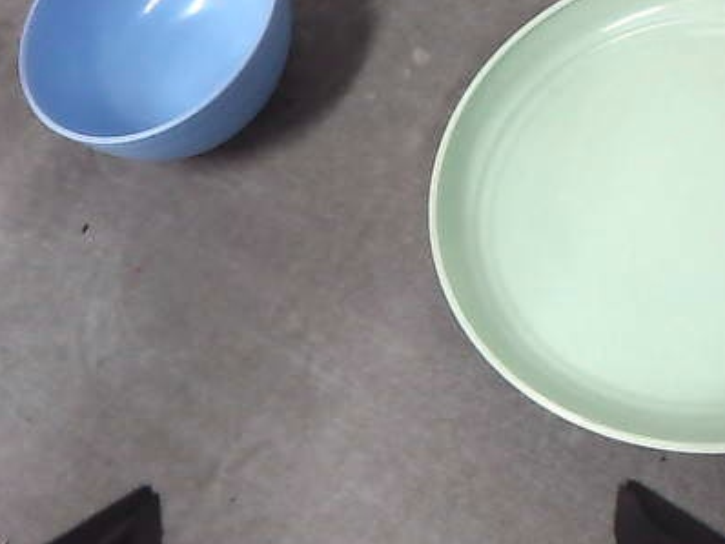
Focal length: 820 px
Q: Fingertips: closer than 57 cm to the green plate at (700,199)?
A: Yes.
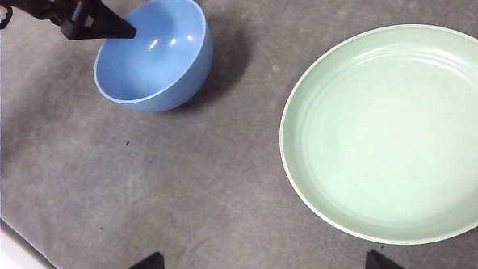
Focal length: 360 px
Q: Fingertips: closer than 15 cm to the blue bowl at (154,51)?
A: No.
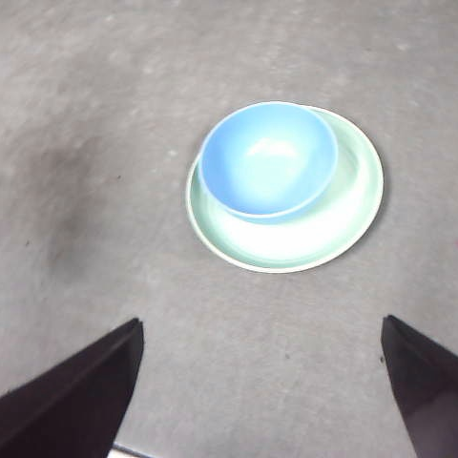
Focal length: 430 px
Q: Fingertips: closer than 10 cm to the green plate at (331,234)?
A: No.
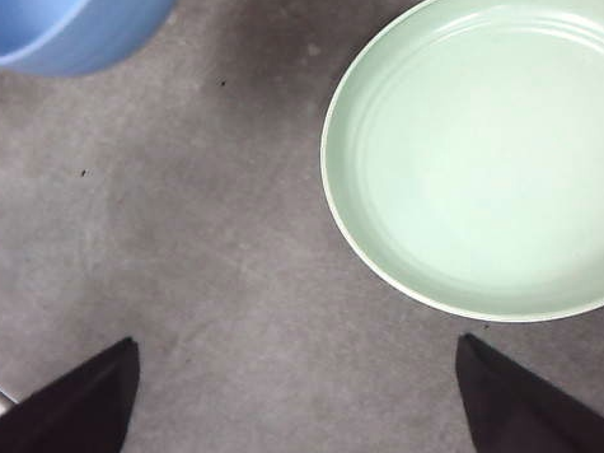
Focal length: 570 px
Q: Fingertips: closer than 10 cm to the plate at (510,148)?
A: No.
